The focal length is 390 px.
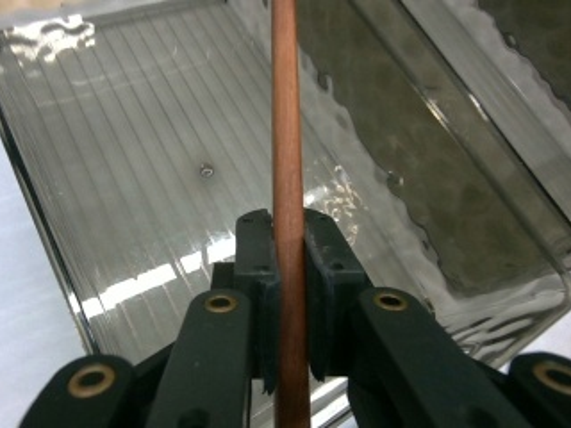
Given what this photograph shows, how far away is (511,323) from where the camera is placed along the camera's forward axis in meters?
0.153

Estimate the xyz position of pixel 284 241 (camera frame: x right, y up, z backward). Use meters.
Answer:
(0.000, -0.007, -0.094)

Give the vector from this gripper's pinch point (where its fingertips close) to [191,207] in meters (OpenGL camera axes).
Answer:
(-0.047, 0.011, -0.082)

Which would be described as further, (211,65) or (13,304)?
(211,65)

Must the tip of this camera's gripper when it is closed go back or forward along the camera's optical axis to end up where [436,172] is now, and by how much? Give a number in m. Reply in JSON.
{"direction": "forward", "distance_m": 0.062}

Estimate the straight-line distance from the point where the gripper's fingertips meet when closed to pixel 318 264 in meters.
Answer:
0.033

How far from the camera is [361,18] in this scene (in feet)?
0.590

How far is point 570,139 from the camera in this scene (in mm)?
288

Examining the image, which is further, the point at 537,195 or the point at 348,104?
the point at 348,104

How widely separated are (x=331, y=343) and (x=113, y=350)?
0.395 ft

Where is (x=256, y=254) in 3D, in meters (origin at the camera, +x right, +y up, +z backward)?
(-0.007, -0.009, -0.086)

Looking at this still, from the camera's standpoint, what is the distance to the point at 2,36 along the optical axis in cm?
20.2

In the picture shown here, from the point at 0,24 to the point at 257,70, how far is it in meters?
0.150

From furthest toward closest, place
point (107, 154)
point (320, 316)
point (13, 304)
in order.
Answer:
point (107, 154)
point (13, 304)
point (320, 316)

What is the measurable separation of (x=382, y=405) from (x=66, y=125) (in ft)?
0.652

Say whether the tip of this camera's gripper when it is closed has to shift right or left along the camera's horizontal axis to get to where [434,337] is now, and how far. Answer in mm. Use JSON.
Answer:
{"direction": "right", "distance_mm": 24}

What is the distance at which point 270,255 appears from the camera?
0.280ft

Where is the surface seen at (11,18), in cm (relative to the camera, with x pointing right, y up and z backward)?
(-15.8, 11.3, -20.8)

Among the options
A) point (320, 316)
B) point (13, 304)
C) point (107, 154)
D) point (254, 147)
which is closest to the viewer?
point (320, 316)

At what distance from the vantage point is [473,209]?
16.8 centimetres

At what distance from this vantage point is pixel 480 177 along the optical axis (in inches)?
6.29

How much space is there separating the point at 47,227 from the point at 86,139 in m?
0.052

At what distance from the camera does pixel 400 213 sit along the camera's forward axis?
202 mm

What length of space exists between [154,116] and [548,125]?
0.276 metres

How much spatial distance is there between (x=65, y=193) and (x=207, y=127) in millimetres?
84

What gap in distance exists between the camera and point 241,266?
81mm

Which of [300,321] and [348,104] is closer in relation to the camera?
[300,321]
